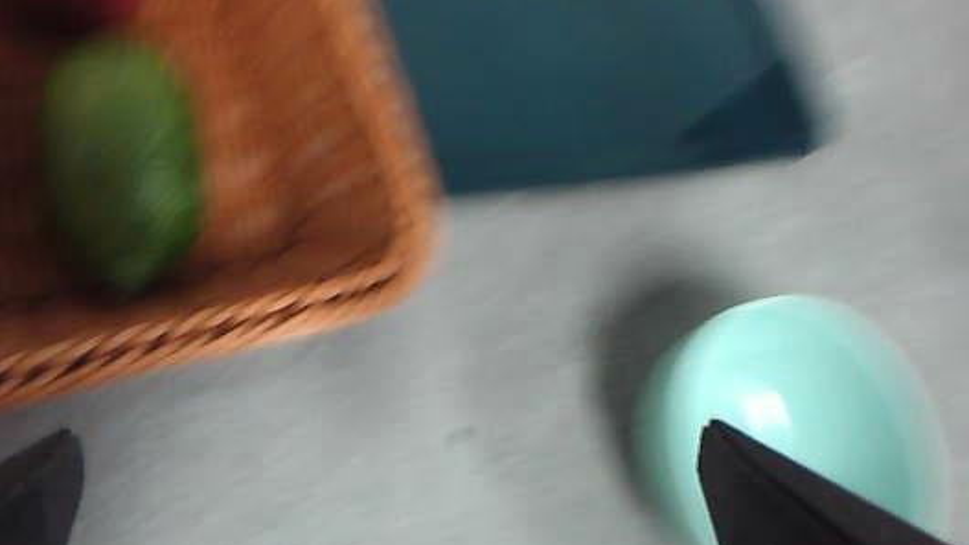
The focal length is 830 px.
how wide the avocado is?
Around 1.8 inches
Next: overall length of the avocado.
Around 3.3 inches
